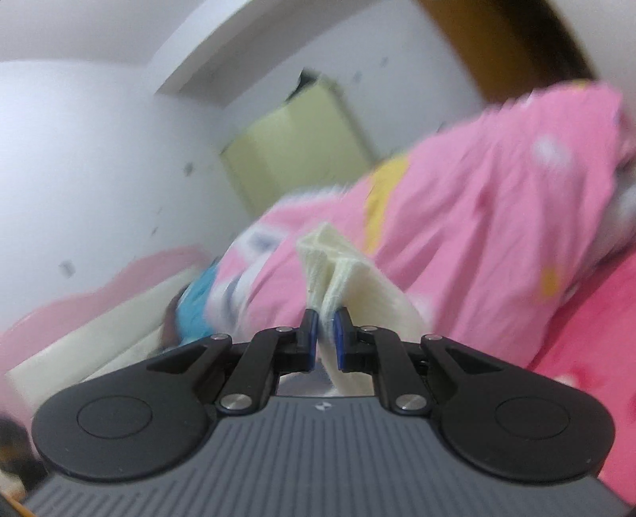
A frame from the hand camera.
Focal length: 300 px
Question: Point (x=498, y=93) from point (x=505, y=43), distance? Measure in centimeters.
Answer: approx. 43.7 cm

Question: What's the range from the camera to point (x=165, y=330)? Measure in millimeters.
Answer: approx. 1251 mm

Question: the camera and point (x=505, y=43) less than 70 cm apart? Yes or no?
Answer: no

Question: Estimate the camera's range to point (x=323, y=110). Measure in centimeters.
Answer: approx. 206.3 cm

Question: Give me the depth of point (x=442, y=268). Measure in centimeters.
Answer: approx. 35.5 cm

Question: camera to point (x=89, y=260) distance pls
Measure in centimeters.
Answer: approx. 118.0 cm

